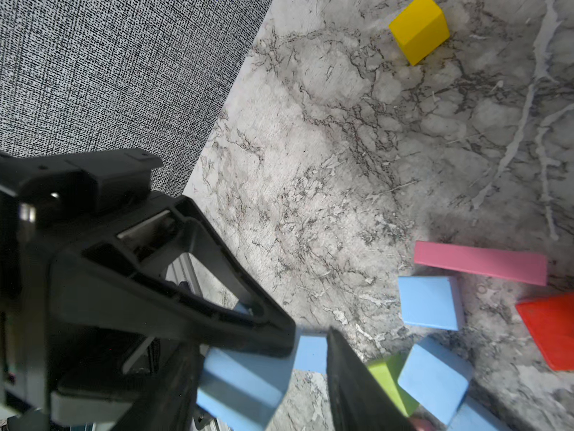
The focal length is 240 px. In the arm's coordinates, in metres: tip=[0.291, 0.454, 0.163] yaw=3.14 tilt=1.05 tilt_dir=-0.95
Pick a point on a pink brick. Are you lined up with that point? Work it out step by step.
Pink brick: at (522, 267)
Going straight down, the gripper lands at: (265, 346)
Gap right in the picture: about 0.079 m
Gap up in the picture: about 0.033 m
Picture right, in the arm's axes = (cos(yaw), sin(yaw)) = (cos(3.14), sin(3.14)) = (-1.000, 0.002)
Picture up, in the arm's axes = (-sin(yaw), cos(yaw)) = (-0.002, -1.000)
Move = gap right * picture right + gap up * picture up = 0.079 * (-1.000, 0.002) + 0.033 * (-0.002, -1.000) = (-0.079, -0.033) m
Target = tip + move = (0.291, 0.454) + (-0.079, -0.033) = (0.212, 0.421) m
Distance to move = sqrt((-0.079)^2 + (-0.033)^2) = 0.086 m
Lined up (within 0.02 m)? 0.086 >= 0.02, so no
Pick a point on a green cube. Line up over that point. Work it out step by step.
Green cube: at (386, 369)
Going straight down, the gripper lands at: (265, 346)
Gap right in the picture: about -0.002 m
Gap up in the picture: about -0.028 m
Picture right, in the arm's axes = (cos(yaw), sin(yaw)) = (cos(3.14), sin(3.14)) = (-1.000, 0.002)
Picture up, in the arm's axes = (-sin(yaw), cos(yaw)) = (-0.002, -1.000)
Move = gap right * picture right + gap up * picture up = -0.002 * (-1.000, 0.002) + (-0.028) * (-0.002, -1.000) = (0.002, 0.028) m
Target = tip + move = (0.291, 0.454) + (0.002, 0.028) = (0.293, 0.482) m
Distance to move = sqrt(0.002^2 + 0.028^2) = 0.028 m
Lined up before moving (within 0.02 m)? 0.028 >= 0.02, so no
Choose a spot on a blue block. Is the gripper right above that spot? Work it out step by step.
Blue block: at (436, 374)
Going straight down, the gripper lands at: (265, 346)
Gap right in the picture: about 0.028 m
Gap up in the picture: about -0.025 m
Picture right, in the arm's axes = (cos(yaw), sin(yaw)) = (cos(3.14), sin(3.14)) = (-1.000, 0.002)
Picture up, in the arm's axes = (-sin(yaw), cos(yaw)) = (-0.002, -1.000)
Move = gap right * picture right + gap up * picture up = 0.028 * (-1.000, 0.002) + (-0.025) * (-0.002, -1.000) = (-0.028, 0.025) m
Target = tip + move = (0.291, 0.454) + (-0.028, 0.025) = (0.263, 0.479) m
Distance to move = sqrt((-0.028)^2 + 0.025^2) = 0.038 m
Lined up (within 0.02 m)? 0.038 >= 0.02, so no
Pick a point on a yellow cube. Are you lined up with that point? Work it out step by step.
Yellow cube: at (420, 30)
Going straight down, the gripper lands at: (265, 346)
Gap right in the picture: about 0.061 m
Gap up in the picture: about 0.209 m
Picture right, in the arm's axes = (cos(yaw), sin(yaw)) = (cos(3.14), sin(3.14)) = (-1.000, 0.002)
Picture up, in the arm's axes = (-sin(yaw), cos(yaw)) = (-0.002, -1.000)
Move = gap right * picture right + gap up * picture up = 0.061 * (-1.000, 0.002) + 0.209 * (-0.002, -1.000) = (-0.061, -0.209) m
Target = tip + move = (0.291, 0.454) + (-0.061, -0.209) = (0.230, 0.245) m
Distance to move = sqrt((-0.061)^2 + (-0.209)^2) = 0.218 m
Lined up (within 0.02 m)? 0.218 >= 0.02, so no
